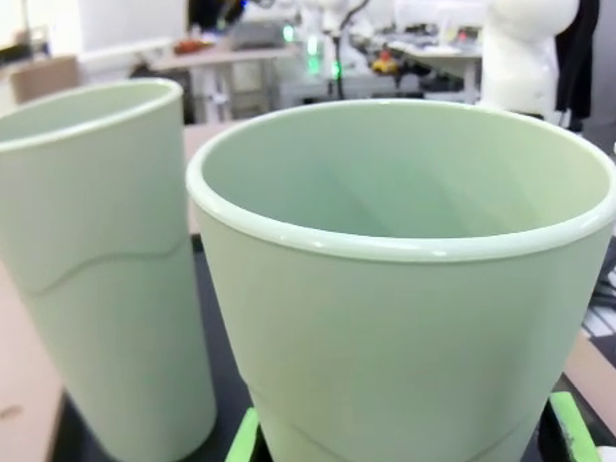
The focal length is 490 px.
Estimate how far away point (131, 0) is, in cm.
351.0
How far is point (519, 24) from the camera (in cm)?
54.0
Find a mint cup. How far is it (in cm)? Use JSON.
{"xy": [405, 250], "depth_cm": 5.4}
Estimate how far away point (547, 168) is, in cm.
9.5
